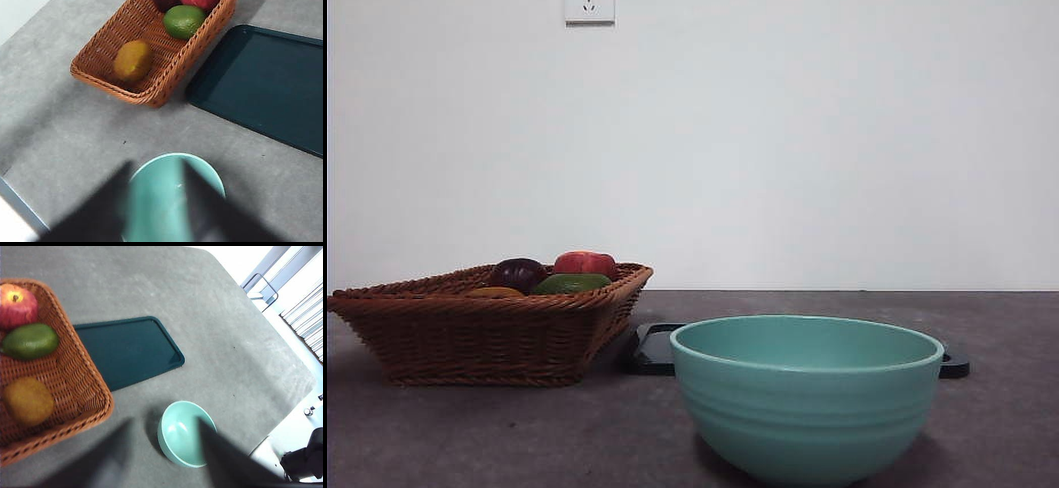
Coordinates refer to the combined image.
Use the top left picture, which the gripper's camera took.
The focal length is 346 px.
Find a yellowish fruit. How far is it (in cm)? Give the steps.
Location: (131, 59)
Opposite edges: (124, 82), (143, 40)
Size in pixels = sqrt((143 - 124)**2 + (82 - 40)**2) = 46 px
Physical size ~ 7.3 cm
Depth = focal length * physical size / size in pixels = 346 * 7.3 / 46 = 54.9 cm
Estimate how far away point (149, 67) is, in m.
0.547
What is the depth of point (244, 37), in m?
0.543
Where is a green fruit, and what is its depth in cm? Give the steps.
Location: (182, 21)
Opposite edges: (170, 36), (193, 6)
Size in pixels = sqrt((193 - 170)**2 + (36 - 6)**2) = 38 px
Physical size ~ 5.9 cm
Depth = focal length * physical size / size in pixels = 346 * 5.9 / 38 = 53.7 cm
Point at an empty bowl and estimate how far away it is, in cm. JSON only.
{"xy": [207, 172], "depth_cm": 38.7}
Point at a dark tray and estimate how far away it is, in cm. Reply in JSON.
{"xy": [304, 91], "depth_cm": 44.4}
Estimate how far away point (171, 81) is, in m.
0.508
